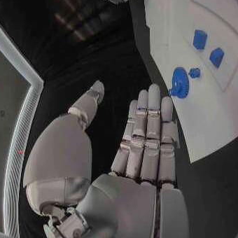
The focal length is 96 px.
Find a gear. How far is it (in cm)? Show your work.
Position in the image: (179, 82)
Edge pixels: (179, 67), (179, 98)
Apparent size = 98 - 67 = 31 px
Real size: about 5.7 cm
Depth = focal length * real size / apparent size = 96 * 5.7 / 31 = 17.7 cm
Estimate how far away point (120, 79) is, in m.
0.770
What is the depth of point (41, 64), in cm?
110.4
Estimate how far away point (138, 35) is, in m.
0.426
